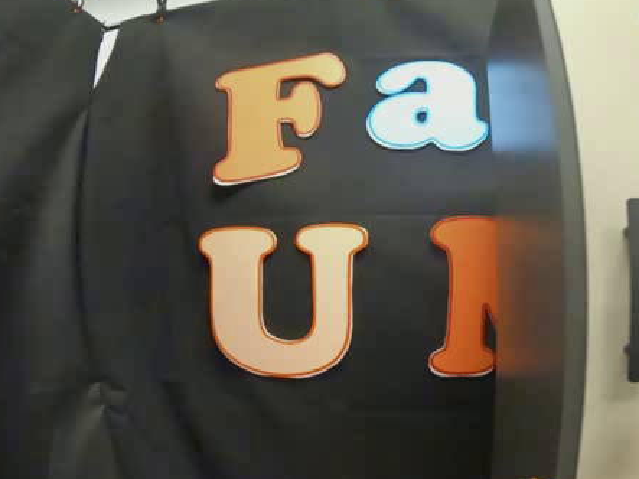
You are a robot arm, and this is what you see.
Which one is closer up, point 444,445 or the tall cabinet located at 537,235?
The tall cabinet located at 537,235 is nearer the lens.

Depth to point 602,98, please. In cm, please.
30.0 cm.

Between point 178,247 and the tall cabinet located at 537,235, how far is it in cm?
Just about 71.8 cm.

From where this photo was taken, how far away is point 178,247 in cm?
92.0 cm.

